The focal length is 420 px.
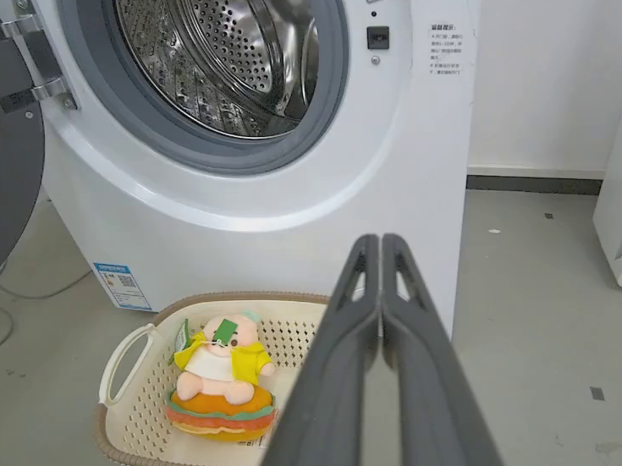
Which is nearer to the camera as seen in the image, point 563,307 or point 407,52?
point 407,52

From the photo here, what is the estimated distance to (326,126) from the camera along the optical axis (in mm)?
490

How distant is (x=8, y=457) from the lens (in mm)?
652

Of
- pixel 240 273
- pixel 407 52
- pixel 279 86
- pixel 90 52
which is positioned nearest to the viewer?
pixel 407 52

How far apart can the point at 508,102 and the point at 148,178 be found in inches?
28.42

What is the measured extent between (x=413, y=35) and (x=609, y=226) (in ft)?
2.006

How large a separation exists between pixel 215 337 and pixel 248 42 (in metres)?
0.566

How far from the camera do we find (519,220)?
0.893m

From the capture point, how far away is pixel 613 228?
2.314 ft

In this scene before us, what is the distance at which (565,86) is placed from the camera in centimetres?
79.3

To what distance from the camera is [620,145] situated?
668 mm

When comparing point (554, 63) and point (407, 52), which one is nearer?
point (407, 52)

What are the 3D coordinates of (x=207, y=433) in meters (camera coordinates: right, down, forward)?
(-0.131, 0.257, 0.562)

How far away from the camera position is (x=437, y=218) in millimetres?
496

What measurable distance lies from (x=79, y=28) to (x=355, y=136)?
0.343 metres

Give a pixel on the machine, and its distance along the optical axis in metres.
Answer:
[272,200], 0.575 metres

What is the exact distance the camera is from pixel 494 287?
0.750 m

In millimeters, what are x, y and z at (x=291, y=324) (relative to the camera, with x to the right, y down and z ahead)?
(-28, 133, 623)
